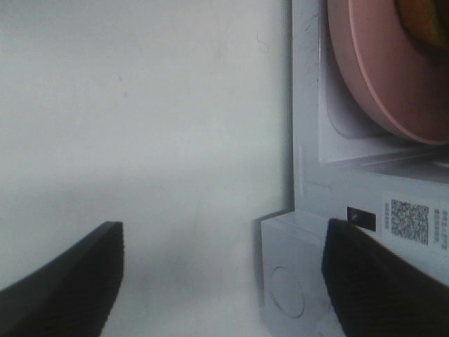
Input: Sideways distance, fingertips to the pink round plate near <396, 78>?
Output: That's 13.8 cm right.
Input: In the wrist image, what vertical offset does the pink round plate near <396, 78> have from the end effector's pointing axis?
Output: Moving 2.9 cm up aligns it.
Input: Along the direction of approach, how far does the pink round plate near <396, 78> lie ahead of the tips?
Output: 17.5 cm along the approach axis.
